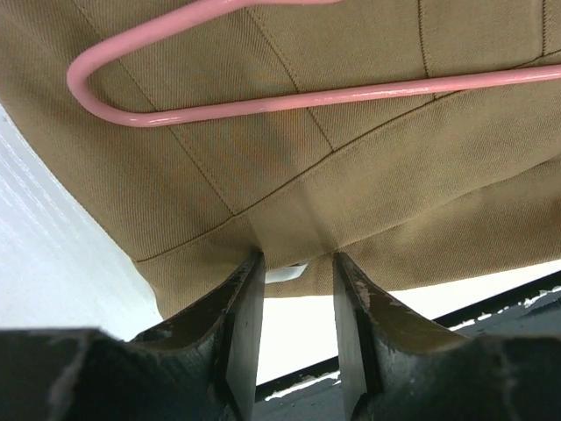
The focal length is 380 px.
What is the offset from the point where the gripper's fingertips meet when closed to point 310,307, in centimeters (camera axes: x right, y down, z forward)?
(0.7, 2.6, 2.6)

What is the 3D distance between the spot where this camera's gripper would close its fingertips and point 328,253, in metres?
0.014

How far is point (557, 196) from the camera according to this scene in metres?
0.147

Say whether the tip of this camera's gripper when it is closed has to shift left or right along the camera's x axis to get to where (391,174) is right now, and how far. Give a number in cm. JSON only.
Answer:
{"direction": "right", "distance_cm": 3.2}

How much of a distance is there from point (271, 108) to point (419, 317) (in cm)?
7.6

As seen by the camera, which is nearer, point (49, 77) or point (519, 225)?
point (49, 77)

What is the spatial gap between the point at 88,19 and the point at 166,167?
0.047 metres

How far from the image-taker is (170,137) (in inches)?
5.01

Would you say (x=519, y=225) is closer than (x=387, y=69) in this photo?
No

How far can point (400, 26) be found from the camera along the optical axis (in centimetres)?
11.3

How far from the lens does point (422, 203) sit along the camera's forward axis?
141 millimetres

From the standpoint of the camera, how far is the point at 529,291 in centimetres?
18.6

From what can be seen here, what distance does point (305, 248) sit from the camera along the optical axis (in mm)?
150

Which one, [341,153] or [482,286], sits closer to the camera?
[341,153]

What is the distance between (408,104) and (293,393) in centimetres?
15.9

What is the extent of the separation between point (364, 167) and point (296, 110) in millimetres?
31

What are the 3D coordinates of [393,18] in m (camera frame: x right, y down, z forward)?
(0.034, -0.058, 0.112)

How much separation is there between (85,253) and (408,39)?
13.9 cm

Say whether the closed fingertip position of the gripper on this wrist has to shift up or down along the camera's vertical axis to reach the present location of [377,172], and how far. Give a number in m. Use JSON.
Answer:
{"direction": "up", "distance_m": 0.033}

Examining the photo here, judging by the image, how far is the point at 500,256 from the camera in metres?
0.154

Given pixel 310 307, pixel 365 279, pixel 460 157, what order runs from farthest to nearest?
pixel 310 307, pixel 460 157, pixel 365 279

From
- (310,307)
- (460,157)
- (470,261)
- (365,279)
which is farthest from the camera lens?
(310,307)

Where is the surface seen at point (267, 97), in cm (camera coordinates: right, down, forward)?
(-0.4, -3.6, 12.0)

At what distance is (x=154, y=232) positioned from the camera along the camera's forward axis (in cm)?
13.9

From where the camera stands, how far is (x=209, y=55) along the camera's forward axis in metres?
0.115

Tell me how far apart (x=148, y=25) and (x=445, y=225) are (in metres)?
0.129

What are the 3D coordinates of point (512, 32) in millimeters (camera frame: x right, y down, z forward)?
(73, -56, 114)
